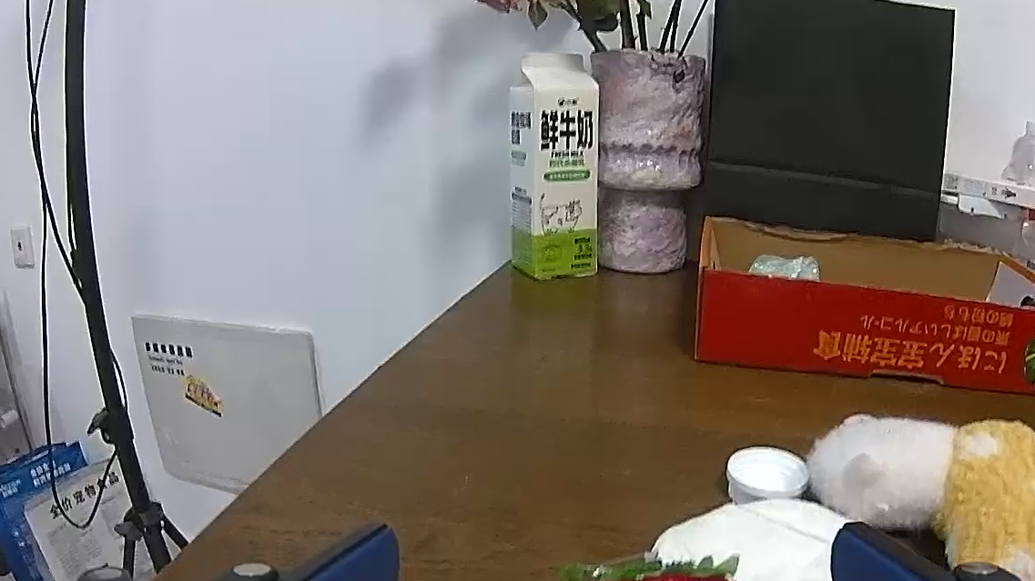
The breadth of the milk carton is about 0.089 metres.
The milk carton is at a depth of 0.640 metres.
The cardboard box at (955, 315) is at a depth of 0.453 metres.
